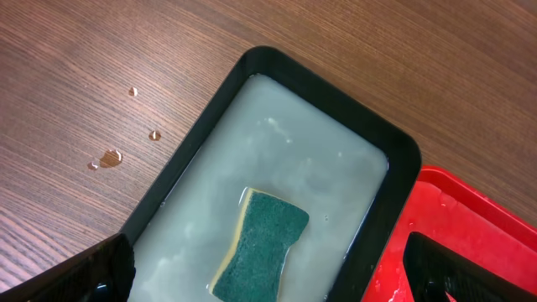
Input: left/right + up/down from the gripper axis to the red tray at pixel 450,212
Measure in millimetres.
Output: To line the gripper up with the red tray at pixel 450,212 in its own frame, it should move 189 mm right and 109 mm down.
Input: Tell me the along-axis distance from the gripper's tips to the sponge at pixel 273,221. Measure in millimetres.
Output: Close to 106 mm.
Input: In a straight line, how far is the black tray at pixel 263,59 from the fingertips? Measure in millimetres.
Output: Roughly 197 mm.
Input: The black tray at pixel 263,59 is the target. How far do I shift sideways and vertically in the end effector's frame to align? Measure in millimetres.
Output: To center the black tray at pixel 263,59 on the tool axis, the gripper moves 5 mm left and 38 mm up.
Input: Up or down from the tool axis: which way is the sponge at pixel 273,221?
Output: To aim directly at the sponge at pixel 273,221, the end effector must shift, in its own frame, down.
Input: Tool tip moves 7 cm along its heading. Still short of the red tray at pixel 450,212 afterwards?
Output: Yes.
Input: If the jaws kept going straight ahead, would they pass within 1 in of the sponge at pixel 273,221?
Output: No.
